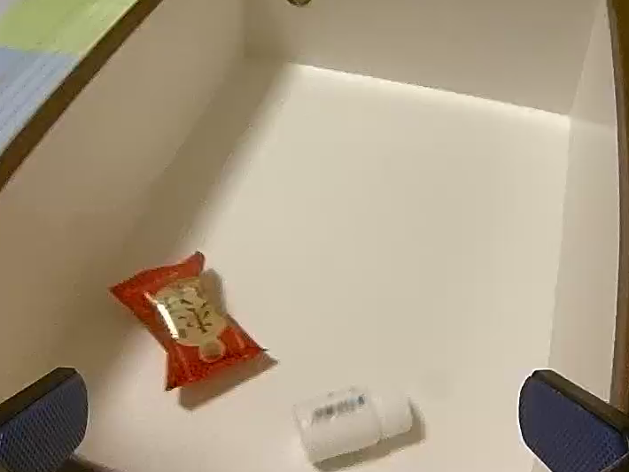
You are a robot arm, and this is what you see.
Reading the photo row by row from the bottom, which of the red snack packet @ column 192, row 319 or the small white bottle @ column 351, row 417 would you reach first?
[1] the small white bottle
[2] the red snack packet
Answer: [1] the small white bottle
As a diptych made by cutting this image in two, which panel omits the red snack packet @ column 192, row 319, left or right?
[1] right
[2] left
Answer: [1] right
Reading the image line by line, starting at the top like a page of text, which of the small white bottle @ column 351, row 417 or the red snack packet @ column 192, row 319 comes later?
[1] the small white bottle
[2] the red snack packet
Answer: [1] the small white bottle
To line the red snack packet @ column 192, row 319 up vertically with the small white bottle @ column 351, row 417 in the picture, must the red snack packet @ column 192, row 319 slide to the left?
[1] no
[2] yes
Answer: [1] no
